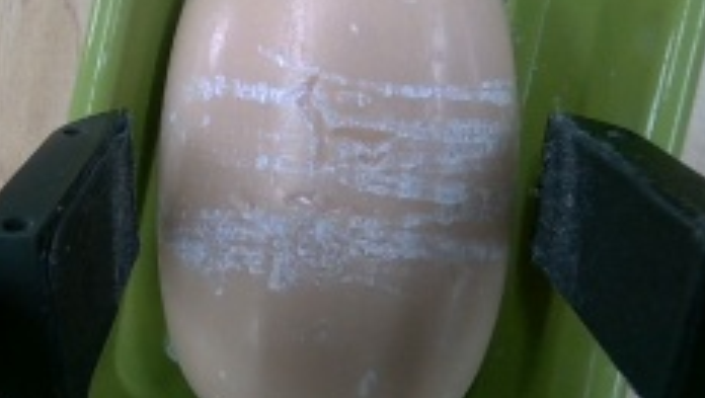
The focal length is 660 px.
Which is farther from the spot the photo was taken from, pixel (563,375) or pixel (603,302)? Use a full sentence.
Depth comparison of pixel (563,375) and pixel (603,302): the farther is pixel (563,375).
How far is pixel (107,126) from where the picture was taken? Use a full sentence.
From the look of it, pixel (107,126) is 0.09 m from the camera.
Does the camera see pixel (548,7) at a greater distance than pixel (588,326)?
Yep
camera to pixel (682,293) distance pls
Use a full sentence.
The estimated depth of pixel (682,293) from the camera is 0.07 m.
distance from camera to pixel (414,65)? Use a full sentence.
Pixel (414,65) sits 0.08 m from the camera.
